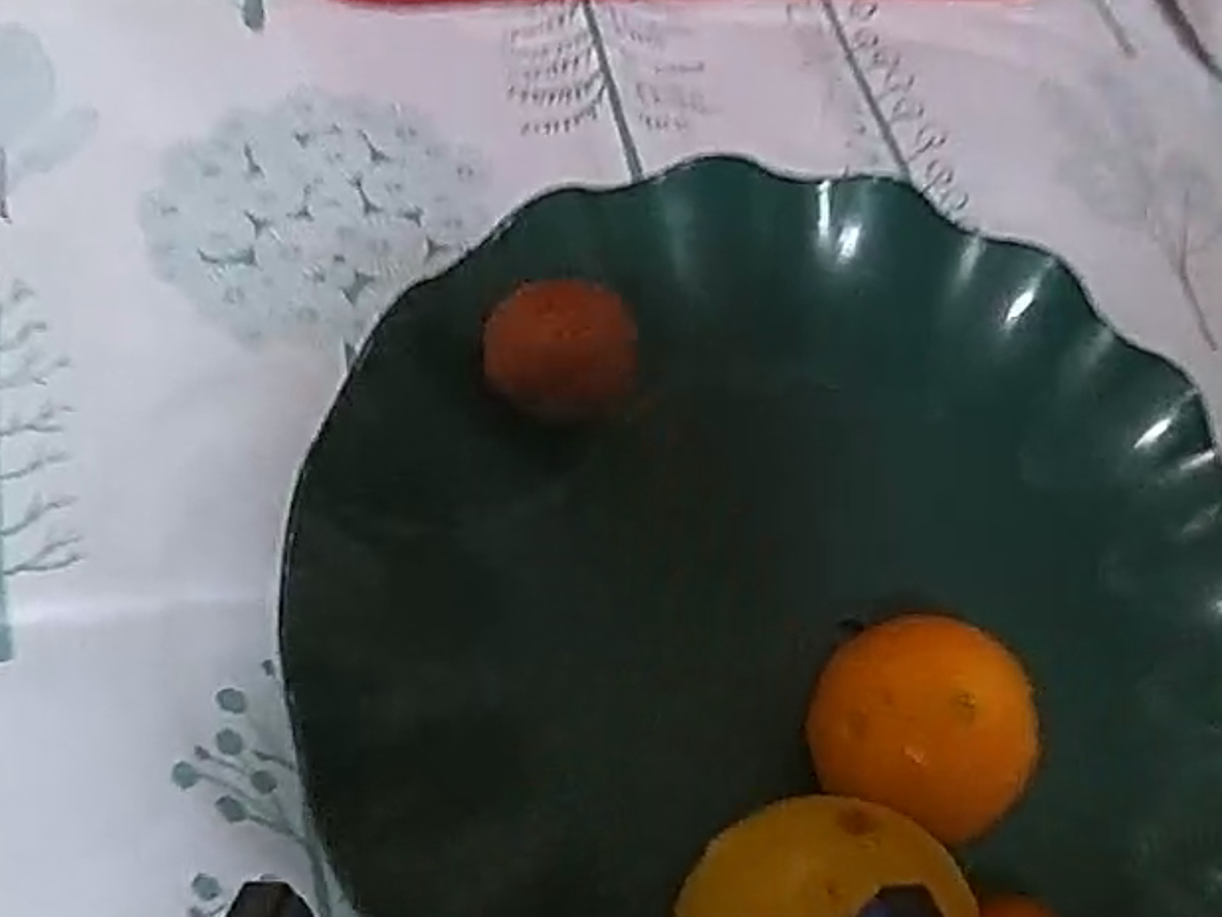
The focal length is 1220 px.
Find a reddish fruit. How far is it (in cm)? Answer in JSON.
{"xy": [557, 341], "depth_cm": 25.1}
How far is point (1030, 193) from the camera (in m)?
0.342
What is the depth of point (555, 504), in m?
0.261
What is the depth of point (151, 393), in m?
0.261
